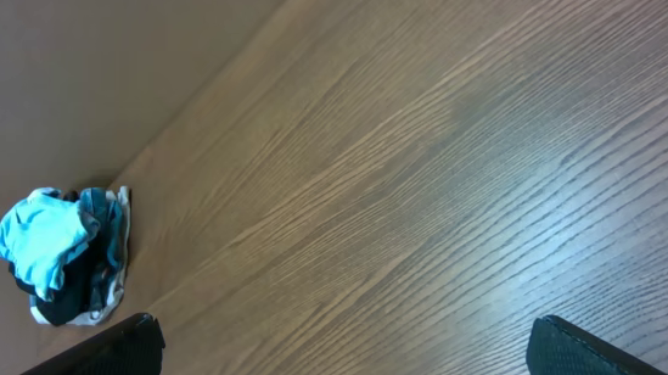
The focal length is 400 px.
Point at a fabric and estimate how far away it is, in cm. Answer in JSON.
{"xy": [44, 235], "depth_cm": 70.3}
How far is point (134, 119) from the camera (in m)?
0.823
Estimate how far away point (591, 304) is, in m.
0.314
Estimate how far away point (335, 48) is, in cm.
59.6
